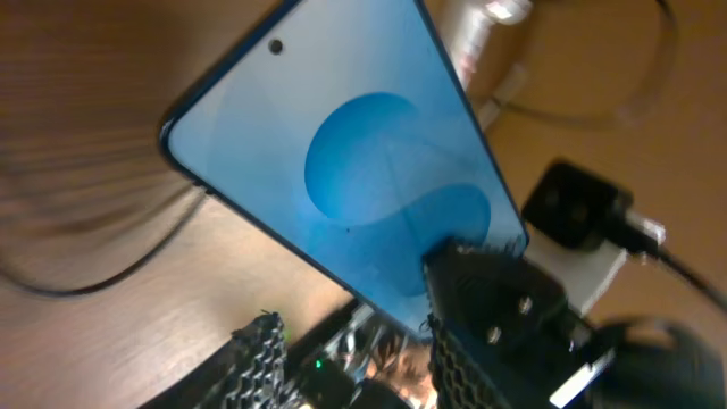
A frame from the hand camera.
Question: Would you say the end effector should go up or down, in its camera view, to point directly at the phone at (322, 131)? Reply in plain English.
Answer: Go up to aim at the phone at (322, 131).

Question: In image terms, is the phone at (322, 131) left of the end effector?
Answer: Yes

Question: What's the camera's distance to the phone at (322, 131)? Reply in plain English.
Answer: It's about 9.7 cm away.

